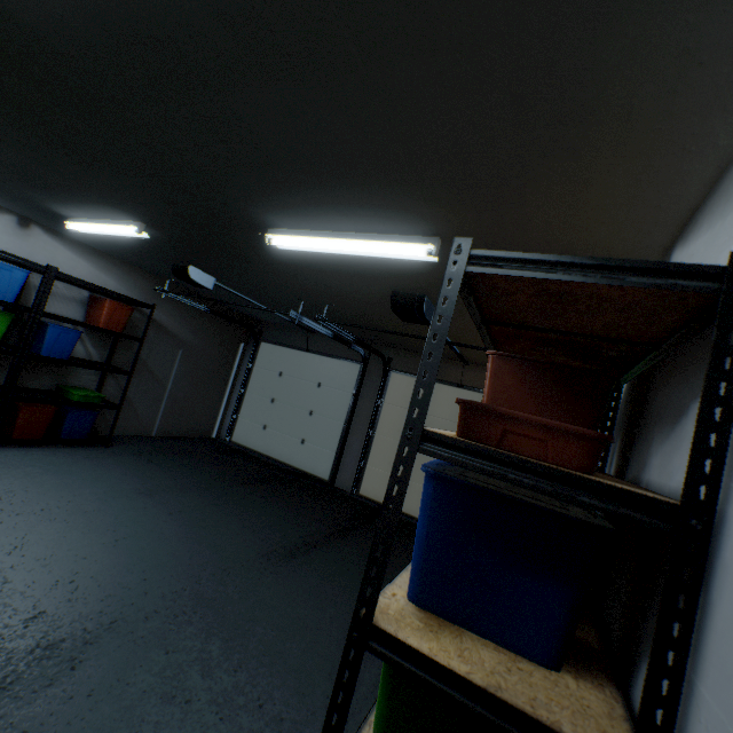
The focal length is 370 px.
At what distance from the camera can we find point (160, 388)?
5.99 metres

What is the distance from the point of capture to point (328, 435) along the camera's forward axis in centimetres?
629

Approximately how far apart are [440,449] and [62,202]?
401 cm

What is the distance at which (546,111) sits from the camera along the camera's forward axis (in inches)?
41.6

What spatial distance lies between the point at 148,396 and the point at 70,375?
115 cm

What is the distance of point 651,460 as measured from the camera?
113 centimetres

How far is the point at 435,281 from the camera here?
103 inches

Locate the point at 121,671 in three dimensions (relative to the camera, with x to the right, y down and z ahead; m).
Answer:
(-1.15, 1.43, 1.72)

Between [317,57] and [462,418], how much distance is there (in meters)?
1.14

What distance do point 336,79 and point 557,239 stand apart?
1.15m

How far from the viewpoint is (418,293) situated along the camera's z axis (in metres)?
2.96

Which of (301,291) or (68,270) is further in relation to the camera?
(68,270)

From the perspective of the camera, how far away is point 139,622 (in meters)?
2.04

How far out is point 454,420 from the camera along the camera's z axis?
18.0 ft

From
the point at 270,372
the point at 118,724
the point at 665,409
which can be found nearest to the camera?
the point at 665,409

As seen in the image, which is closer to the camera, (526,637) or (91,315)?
(526,637)

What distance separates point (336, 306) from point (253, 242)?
59.8 inches

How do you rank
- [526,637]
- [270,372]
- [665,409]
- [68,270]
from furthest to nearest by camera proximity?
1. [270,372]
2. [68,270]
3. [665,409]
4. [526,637]

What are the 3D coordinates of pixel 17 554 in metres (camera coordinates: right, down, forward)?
(-2.20, 1.19, 2.31)

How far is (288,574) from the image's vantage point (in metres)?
2.97

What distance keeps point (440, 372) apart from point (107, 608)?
184 inches

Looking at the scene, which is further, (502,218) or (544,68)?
(502,218)

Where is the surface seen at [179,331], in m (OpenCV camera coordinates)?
(-3.10, -0.58, 6.06)
